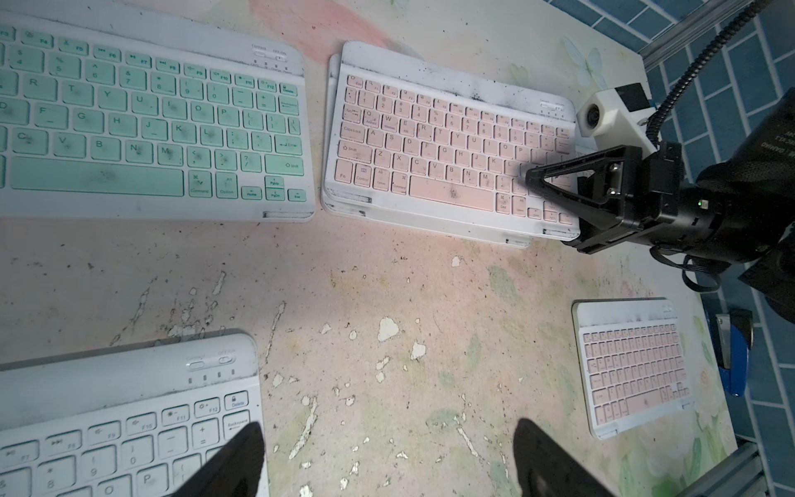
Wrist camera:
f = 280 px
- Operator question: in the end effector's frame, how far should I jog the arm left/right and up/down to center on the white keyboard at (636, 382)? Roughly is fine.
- In the end effector's frame, pointing the fingers straight at the white keyboard at (636, 382) calls for a shift of 32 centimeters right and 21 centimeters down.
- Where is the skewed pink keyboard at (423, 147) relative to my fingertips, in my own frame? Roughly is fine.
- Travel 3 centimeters right, 6 centimeters up and 21 centimeters forward.
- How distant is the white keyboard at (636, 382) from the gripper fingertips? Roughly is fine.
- Estimated at 43 centimeters.
